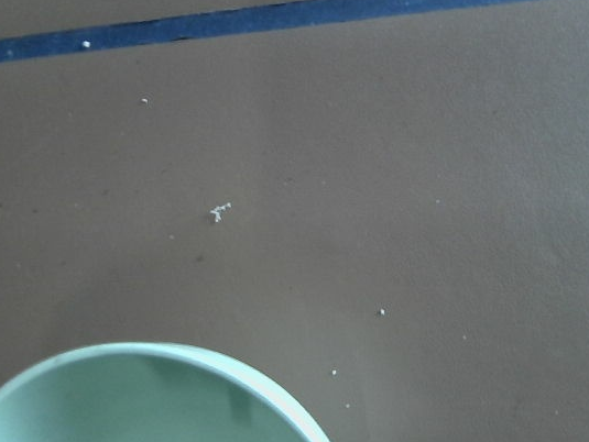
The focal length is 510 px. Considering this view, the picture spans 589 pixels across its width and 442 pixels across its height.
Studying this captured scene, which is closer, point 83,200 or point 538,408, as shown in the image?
point 538,408

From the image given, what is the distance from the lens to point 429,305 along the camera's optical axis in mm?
188

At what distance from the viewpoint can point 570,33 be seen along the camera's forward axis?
7.15 inches

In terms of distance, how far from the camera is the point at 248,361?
0.652 ft

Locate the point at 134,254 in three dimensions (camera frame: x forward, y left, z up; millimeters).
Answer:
(208, 65, -14)

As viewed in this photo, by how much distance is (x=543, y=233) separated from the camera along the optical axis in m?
0.182

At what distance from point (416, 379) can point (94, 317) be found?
131 millimetres

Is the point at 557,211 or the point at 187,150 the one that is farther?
the point at 187,150

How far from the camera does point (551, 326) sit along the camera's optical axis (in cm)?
18.1

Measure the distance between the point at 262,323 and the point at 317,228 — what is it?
0.141ft

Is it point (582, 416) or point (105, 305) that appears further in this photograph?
point (105, 305)

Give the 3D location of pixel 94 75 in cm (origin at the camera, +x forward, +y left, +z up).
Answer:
(21.3, 8.3, 6.0)

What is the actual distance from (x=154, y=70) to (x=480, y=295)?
0.507 ft

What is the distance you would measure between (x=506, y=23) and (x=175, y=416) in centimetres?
19.0

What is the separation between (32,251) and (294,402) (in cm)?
12.8

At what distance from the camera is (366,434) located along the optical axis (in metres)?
0.191

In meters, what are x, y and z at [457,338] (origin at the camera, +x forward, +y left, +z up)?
(0.186, -0.060, -0.043)

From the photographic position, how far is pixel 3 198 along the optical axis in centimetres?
21.8

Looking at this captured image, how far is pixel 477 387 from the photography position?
184 millimetres

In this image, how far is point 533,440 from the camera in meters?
0.181

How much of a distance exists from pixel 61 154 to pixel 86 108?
0.072 feet
